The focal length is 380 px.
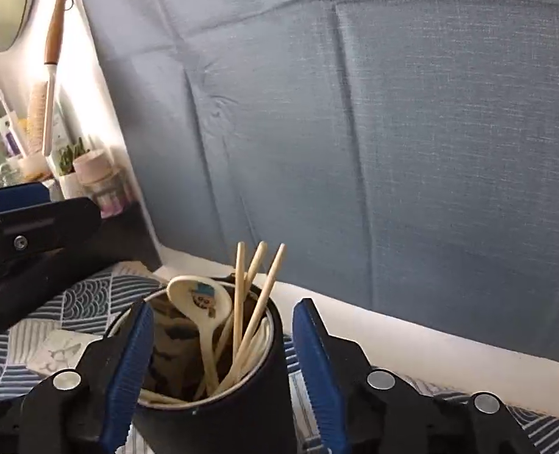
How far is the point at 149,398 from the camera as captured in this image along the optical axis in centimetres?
16.2

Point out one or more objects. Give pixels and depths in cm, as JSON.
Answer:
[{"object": "holder", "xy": [225, 439], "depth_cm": 17.2}]

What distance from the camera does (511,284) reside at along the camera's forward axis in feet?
0.908

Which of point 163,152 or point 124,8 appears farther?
point 163,152

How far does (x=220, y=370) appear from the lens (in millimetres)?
245

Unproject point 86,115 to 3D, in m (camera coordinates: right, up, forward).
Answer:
(-0.320, 0.190, 0.553)

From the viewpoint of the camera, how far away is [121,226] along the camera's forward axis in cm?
56.4

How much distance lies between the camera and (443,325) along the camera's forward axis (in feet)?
1.133

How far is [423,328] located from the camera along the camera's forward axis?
36.3 cm

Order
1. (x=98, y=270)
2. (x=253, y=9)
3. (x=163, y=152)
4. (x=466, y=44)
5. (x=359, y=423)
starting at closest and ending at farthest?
(x=359, y=423)
(x=466, y=44)
(x=253, y=9)
(x=163, y=152)
(x=98, y=270)

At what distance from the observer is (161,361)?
0.770ft

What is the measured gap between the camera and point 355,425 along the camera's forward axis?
0.075 meters

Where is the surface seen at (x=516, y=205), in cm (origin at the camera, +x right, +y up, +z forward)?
(18.2, 1.5, 24.5)

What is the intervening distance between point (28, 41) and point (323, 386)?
775 millimetres

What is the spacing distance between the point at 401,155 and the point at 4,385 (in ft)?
1.635

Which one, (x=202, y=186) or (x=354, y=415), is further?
(x=202, y=186)

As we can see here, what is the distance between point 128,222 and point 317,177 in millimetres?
360

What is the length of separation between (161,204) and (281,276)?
8.62 inches
